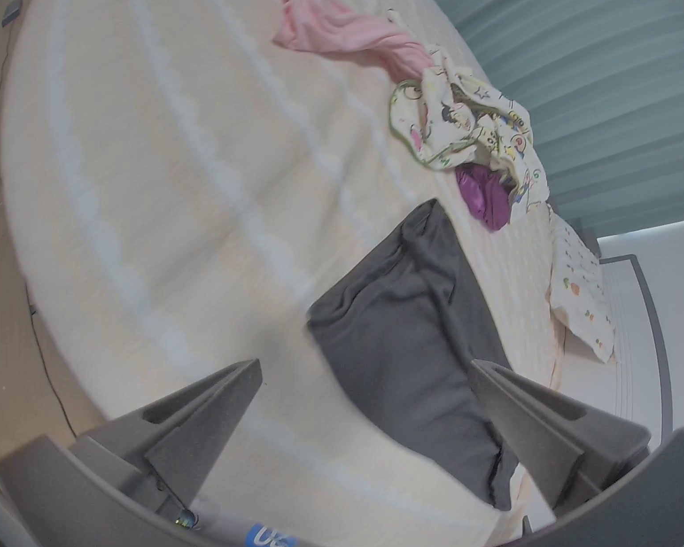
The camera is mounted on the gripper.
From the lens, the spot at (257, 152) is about 14.0 centimeters away.
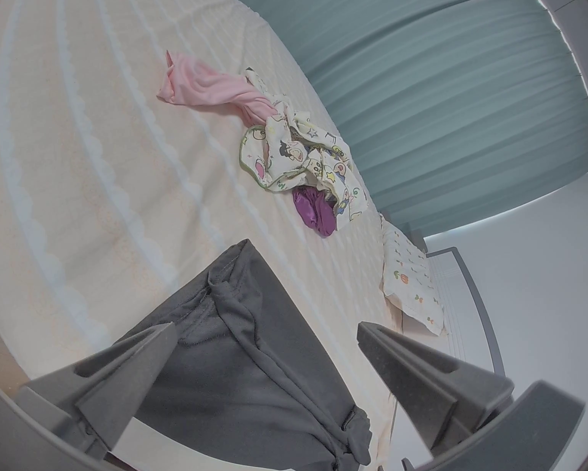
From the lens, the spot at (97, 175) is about 11.7 centimeters away.
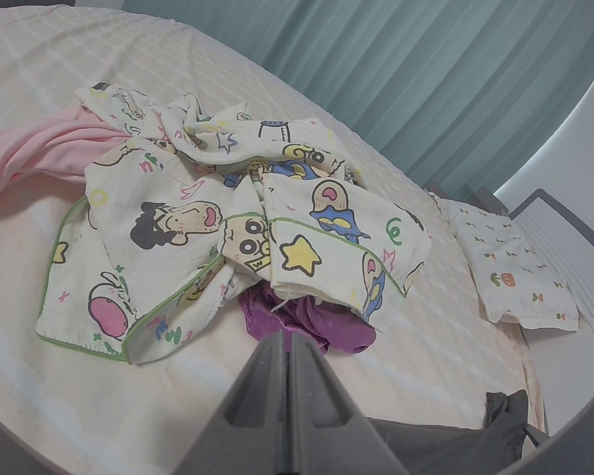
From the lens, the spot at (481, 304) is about 48.5 centimeters away.
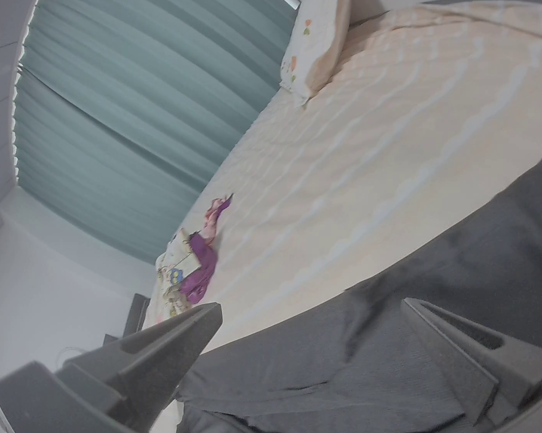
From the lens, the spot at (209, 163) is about 168.5 centimeters away.
